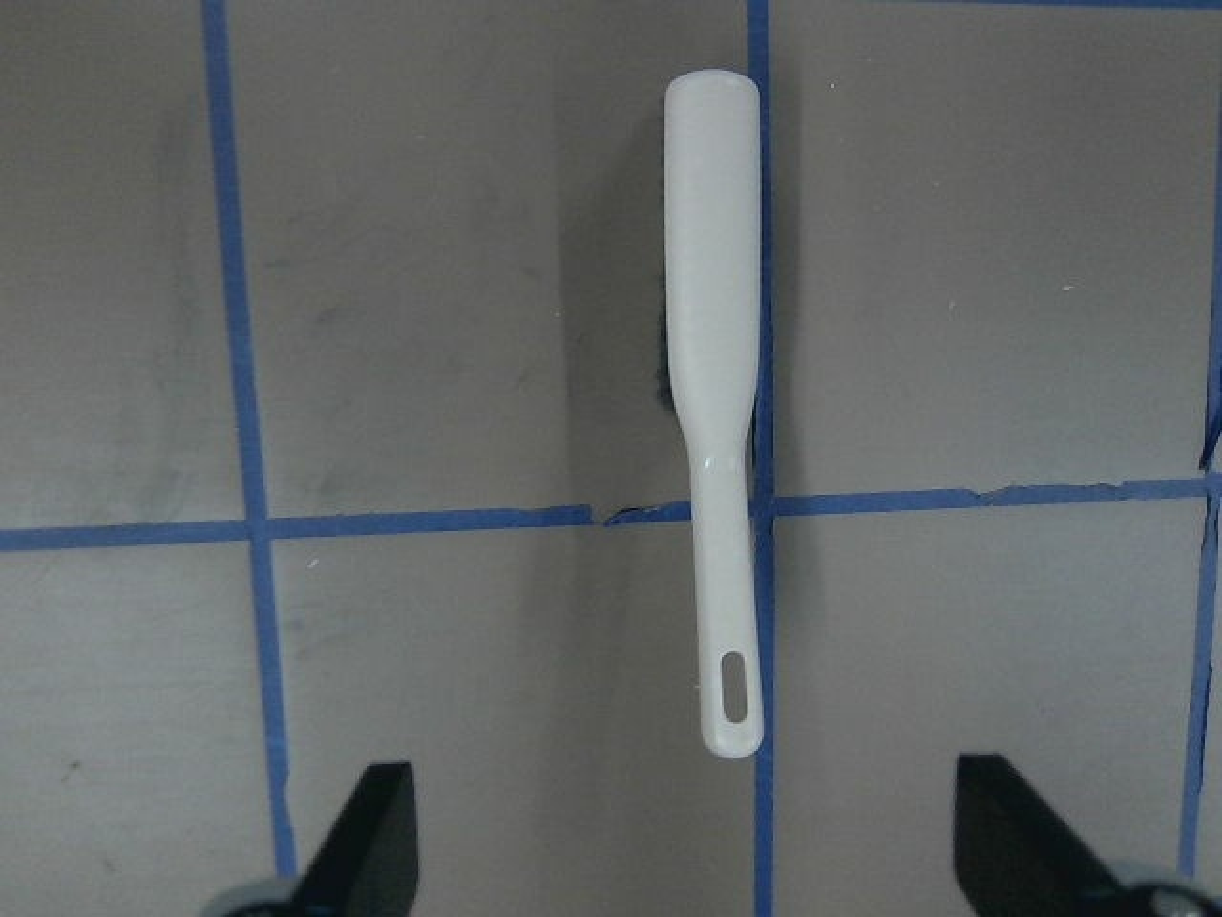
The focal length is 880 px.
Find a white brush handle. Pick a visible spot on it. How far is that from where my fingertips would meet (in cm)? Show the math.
Where the fingertips would meet: pixel (682, 784), depth ≈ 16.0 cm
White brush handle: pixel (711, 104), depth ≈ 35.2 cm
Forward = object depth - fingertip depth = 35.2 - 16.0 = 19.2 cm
Right of the fingertips ≈ 2.5 cm
Down from the fingertips ≈ -19.9 cm
Total distance = √(forward² + right² + down²) = √(19.2² + 2.5² + (-19.9)²) = 27.8 cm
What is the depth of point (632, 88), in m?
0.40
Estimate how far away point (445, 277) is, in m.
0.40
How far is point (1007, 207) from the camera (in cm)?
42.4
